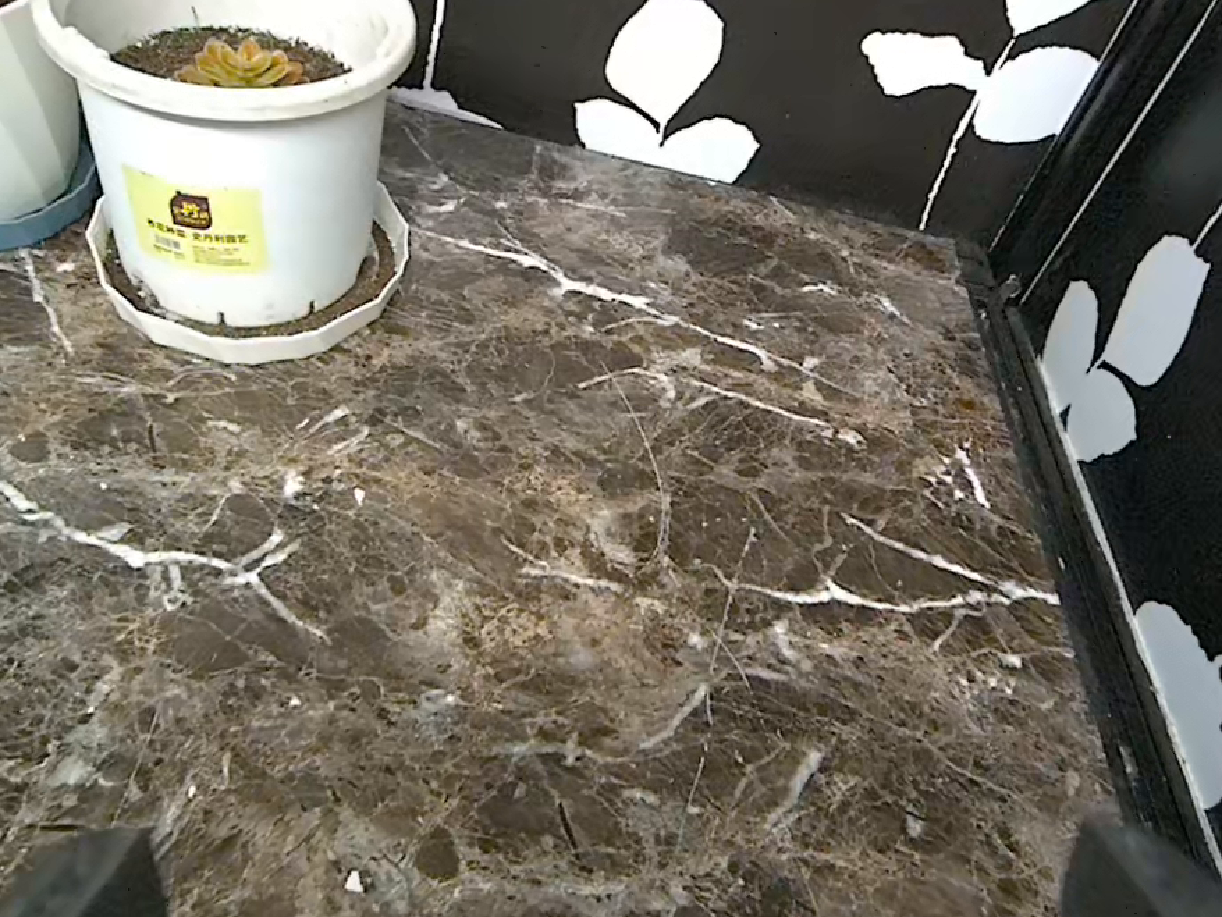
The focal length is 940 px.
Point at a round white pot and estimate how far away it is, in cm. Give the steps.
Position in the image: (237, 176)
Edges: (96, 163), (412, 47)
Span in pixels = √((412 - 96)² + (163 - 47)²) = 337 px
Real span ≈ 15.3 cm
Distance from the camera = focal length · real span / span in pixels = 940 · 15.3 / 337 = 42.7 cm
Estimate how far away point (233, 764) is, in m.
0.347
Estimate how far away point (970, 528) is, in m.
0.510
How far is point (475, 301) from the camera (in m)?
0.548
